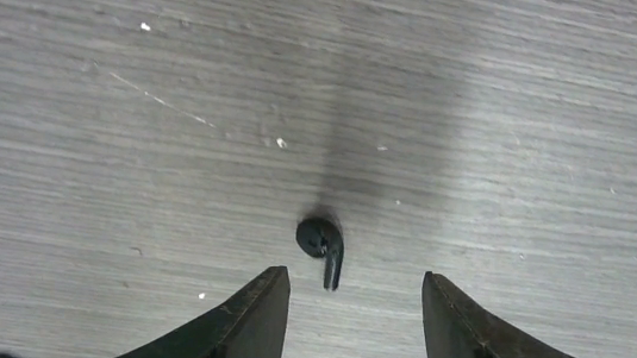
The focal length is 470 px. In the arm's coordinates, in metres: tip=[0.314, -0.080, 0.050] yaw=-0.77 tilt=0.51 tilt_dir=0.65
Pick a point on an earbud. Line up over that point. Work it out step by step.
Earbud: at (318, 236)
Where the gripper would land: (346, 236)
Error right in the image ~ -0.011 m
Error up in the image ~ 0.003 m
Image right, in the arm's axes = (cos(yaw), sin(yaw)) = (cos(-0.77), sin(-0.77)) = (0.718, -0.696)
Image up, in the arm's axes = (-sin(yaw), cos(yaw)) = (0.696, 0.718)
Move = error right * image right + error up * image up = -0.011 * (0.718, -0.696) + 0.003 * (0.696, 0.718) = (-0.006, 0.010) m
Target = tip + move = (0.314, -0.080) + (-0.006, 0.010) = (0.308, -0.070) m
Length of the move = sqrt((-0.006)**2 + 0.010**2) = 0.012 m
Lined up before moving (within 0.02 m)? 0.012 < 0.02, so yes
